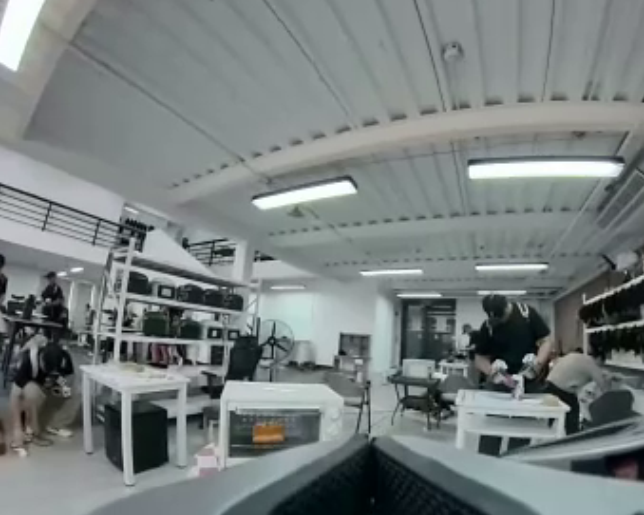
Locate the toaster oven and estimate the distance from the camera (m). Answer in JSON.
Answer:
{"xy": [274, 424], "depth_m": 0.905}

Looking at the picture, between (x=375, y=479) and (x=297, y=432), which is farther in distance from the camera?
(x=297, y=432)

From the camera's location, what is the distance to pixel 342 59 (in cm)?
176.5

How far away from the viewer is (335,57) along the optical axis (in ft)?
5.75

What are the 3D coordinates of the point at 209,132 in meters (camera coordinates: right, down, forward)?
(-1.082, -1.209, 2.660)

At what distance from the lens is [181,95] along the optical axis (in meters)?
2.19

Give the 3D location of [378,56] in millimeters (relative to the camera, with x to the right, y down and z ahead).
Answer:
(328, -1323, 1681)

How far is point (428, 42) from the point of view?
1500mm

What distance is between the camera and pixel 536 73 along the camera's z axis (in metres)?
1.44

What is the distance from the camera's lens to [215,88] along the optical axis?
210.6 centimetres

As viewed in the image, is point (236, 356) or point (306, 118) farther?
point (236, 356)

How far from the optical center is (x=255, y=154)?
2923 millimetres

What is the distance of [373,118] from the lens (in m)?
2.27

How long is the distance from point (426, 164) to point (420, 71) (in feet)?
3.79

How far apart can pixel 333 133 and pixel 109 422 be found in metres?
3.02

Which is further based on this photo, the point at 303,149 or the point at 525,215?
the point at 525,215

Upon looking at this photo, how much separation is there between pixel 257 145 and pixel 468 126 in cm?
194.1

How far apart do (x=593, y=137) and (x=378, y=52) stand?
6.161ft
